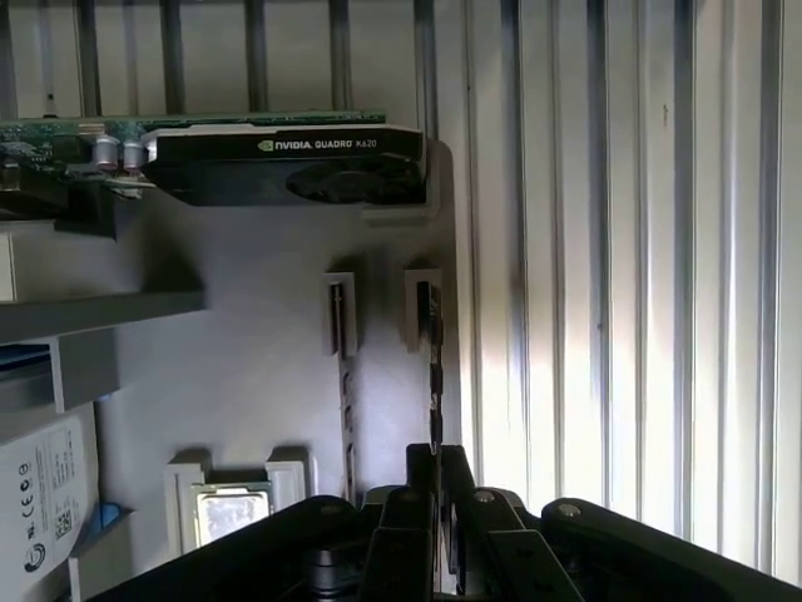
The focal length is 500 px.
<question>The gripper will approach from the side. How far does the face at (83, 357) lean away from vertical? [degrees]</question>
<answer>2</answer>
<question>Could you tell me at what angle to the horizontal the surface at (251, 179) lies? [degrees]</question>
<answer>83</answer>
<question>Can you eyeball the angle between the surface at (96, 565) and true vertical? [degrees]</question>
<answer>3</answer>
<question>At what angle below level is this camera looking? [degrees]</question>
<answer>86</answer>
